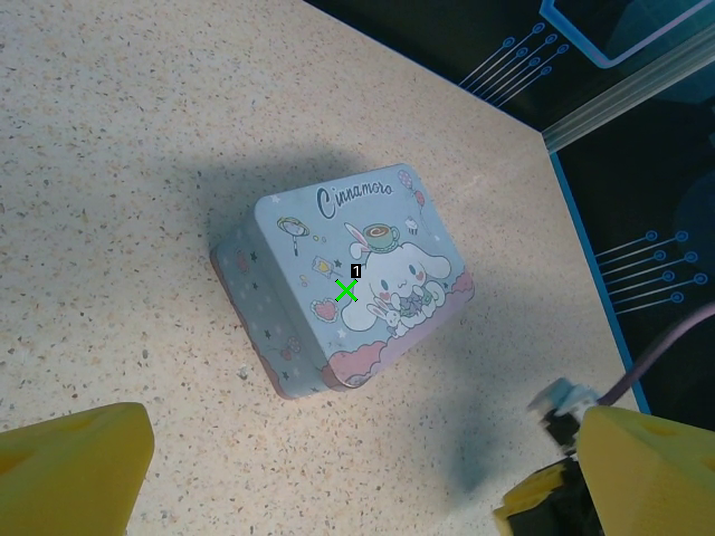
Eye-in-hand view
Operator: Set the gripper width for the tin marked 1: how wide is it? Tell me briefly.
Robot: Measured across, the tin marked 1 comes to 127 mm.
